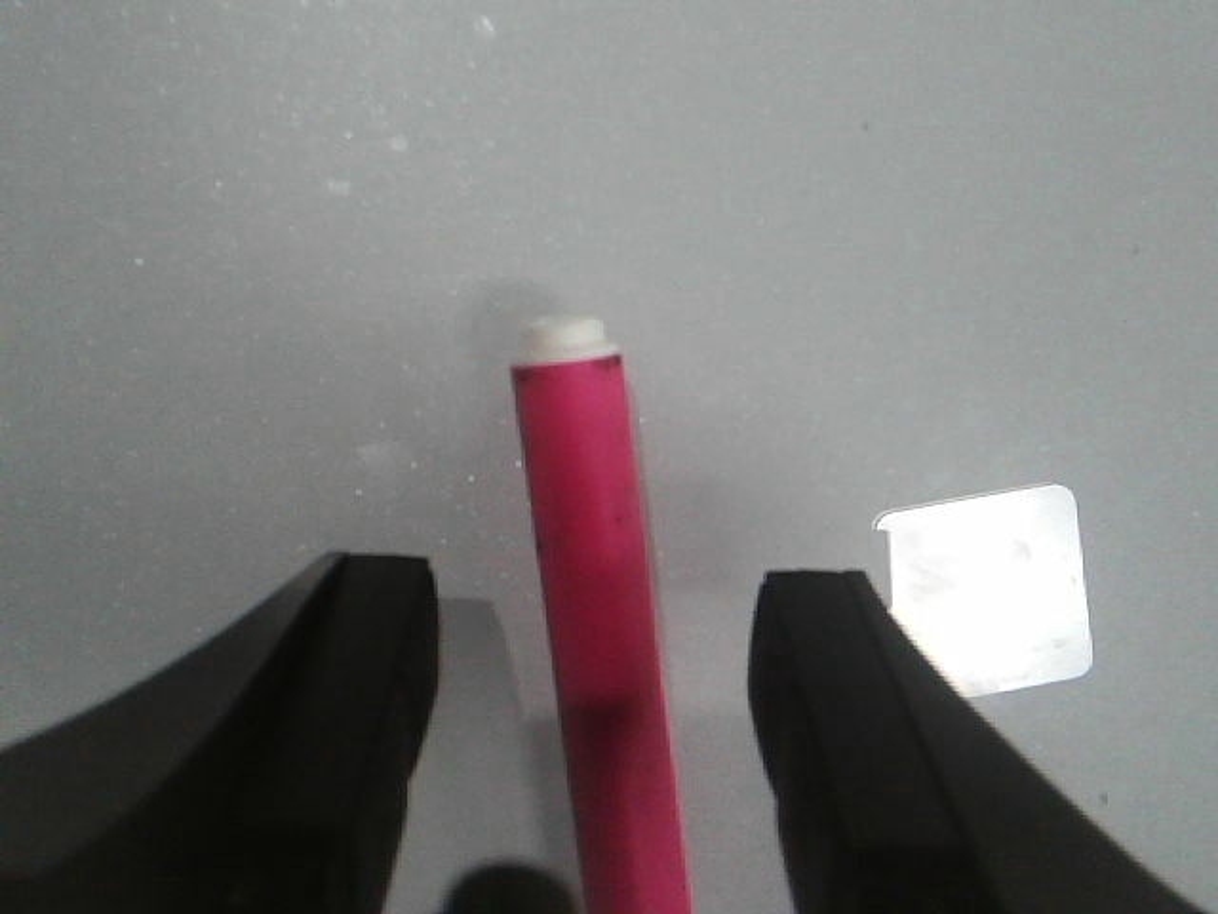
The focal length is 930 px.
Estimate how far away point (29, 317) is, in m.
0.13
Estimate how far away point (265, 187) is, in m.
0.13
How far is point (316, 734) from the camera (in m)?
0.08
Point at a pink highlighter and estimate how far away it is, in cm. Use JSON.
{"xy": [573, 408], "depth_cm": 12.2}
